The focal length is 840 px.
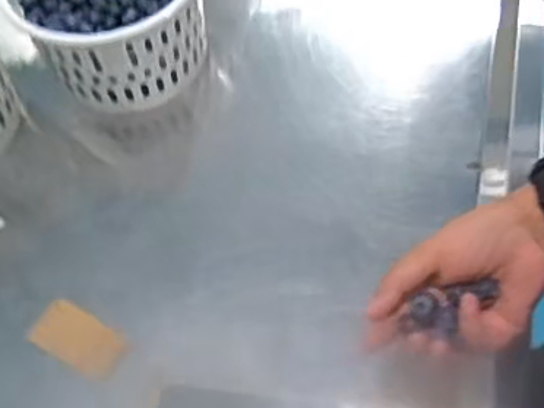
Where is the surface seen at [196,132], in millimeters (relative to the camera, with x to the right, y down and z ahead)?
(-74, -73, 866)

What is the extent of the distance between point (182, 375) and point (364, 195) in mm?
234

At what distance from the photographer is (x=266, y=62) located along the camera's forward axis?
948mm

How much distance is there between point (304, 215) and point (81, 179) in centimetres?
20.9

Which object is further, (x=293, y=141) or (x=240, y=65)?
(x=240, y=65)

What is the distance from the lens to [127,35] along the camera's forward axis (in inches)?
28.74

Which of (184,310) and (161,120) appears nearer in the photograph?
(184,310)

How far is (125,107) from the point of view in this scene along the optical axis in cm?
82.1

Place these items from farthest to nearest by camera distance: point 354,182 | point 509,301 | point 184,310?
point 354,182, point 184,310, point 509,301

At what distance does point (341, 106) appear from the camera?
886 mm

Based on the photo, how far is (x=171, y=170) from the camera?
0.823 m

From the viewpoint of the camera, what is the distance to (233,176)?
2.681ft

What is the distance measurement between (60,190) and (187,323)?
185 mm

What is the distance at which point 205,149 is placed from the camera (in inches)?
33.23

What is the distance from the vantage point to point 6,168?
81.5 cm

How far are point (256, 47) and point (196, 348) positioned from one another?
0.401 m

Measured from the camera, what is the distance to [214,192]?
804 mm

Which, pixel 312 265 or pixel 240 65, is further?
pixel 240 65

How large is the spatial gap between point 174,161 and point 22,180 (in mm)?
136

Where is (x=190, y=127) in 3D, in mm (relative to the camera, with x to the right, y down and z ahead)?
(-80, -78, 871)

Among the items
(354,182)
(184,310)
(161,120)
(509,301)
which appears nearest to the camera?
(509,301)

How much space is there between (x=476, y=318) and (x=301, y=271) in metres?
0.257

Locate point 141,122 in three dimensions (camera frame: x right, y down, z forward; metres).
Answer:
(-0.129, -0.083, 0.869)
